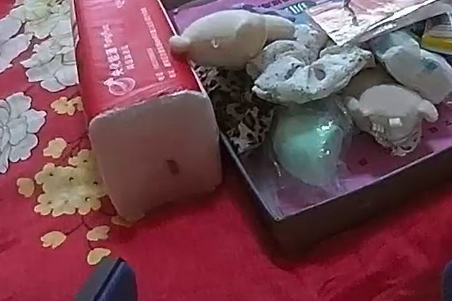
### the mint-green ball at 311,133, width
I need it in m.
0.048 m

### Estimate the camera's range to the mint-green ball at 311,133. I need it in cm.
29.4 cm

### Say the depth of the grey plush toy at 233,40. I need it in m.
0.297 m

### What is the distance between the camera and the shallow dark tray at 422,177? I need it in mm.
294 mm

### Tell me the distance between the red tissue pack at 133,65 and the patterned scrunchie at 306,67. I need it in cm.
10.7 cm

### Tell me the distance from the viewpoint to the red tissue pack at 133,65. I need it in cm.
30.0 cm

